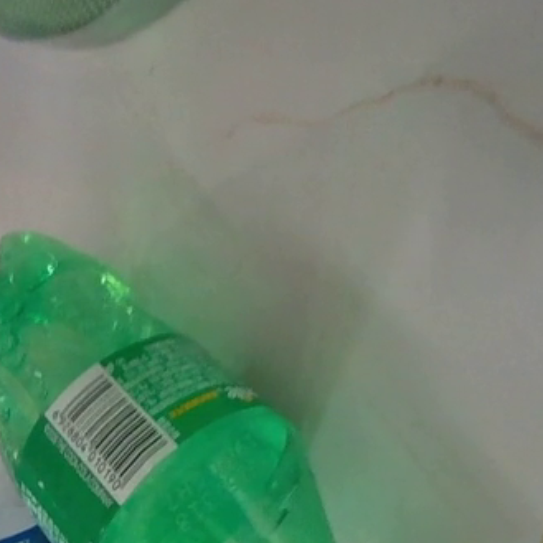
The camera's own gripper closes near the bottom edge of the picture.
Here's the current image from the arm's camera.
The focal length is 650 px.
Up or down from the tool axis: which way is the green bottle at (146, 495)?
down
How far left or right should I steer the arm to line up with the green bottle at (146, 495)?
left by 20mm
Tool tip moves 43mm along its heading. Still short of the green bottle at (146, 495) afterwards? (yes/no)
no
